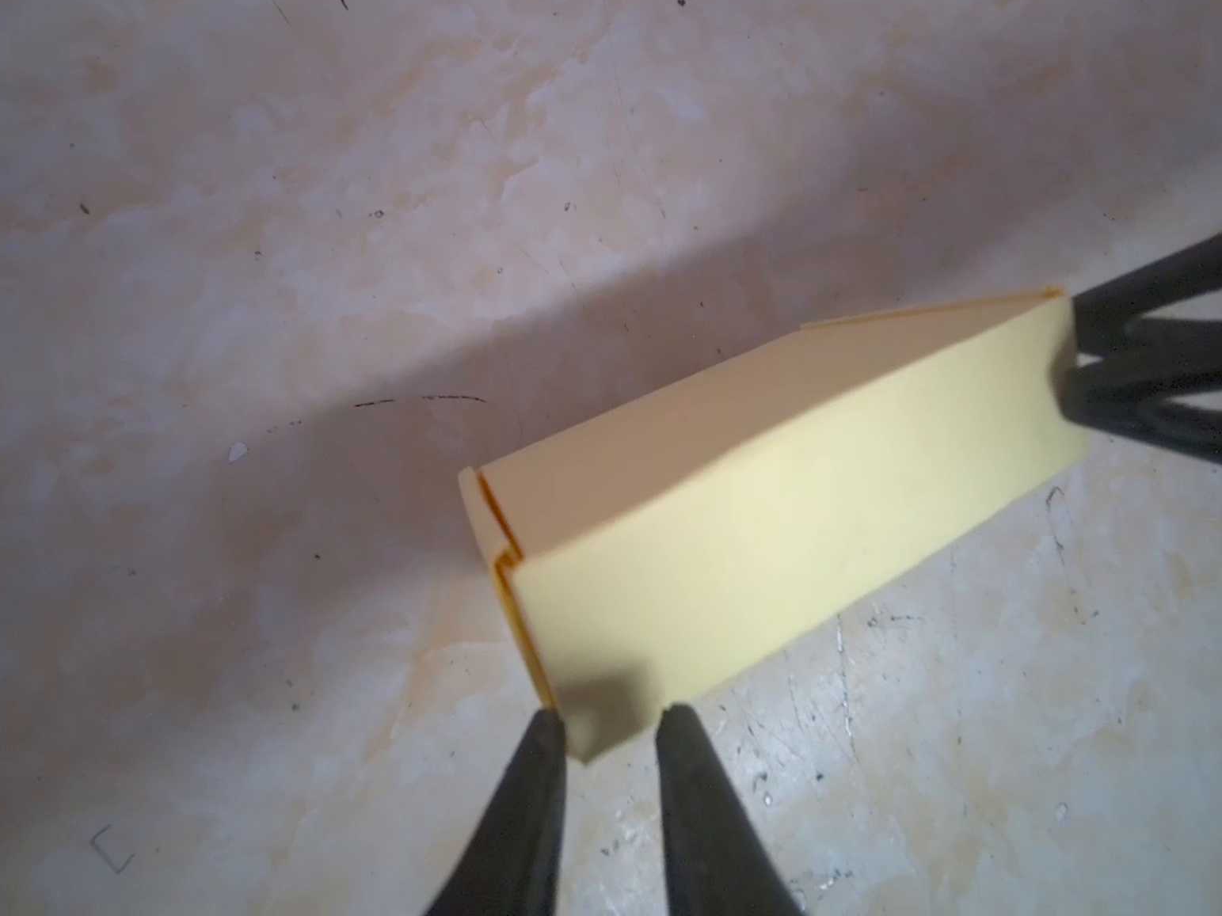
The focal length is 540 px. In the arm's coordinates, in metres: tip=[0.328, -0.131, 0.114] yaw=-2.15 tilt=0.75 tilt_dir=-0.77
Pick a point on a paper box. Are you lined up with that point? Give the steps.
Paper box: at (788, 500)
Where the gripper would land if lowered straight down: (609, 735)
Error right in the picture ~ 0.037 m
Error up in the picture ~ 0.041 m
Picture right, in the arm's axes = (cos(yaw), sin(yaw)) = (cos(-2.15), sin(-2.15)) = (-0.547, -0.837)
Picture up, in the arm's axes = (-sin(yaw), cos(yaw)) = (0.837, -0.547)
Move = error right * picture right + error up * picture up = 0.037 * (-0.547, -0.837) + 0.041 * (0.837, -0.547) = (0.014, -0.053) m
Target = tip + move = (0.328, -0.131) + (0.014, -0.053) = (0.342, -0.184) m
Length of the move = sqrt(0.014**2 + (-0.053)**2) = 0.055 m
Lined up (within 0.02 m)? 0.055 >= 0.02, so no
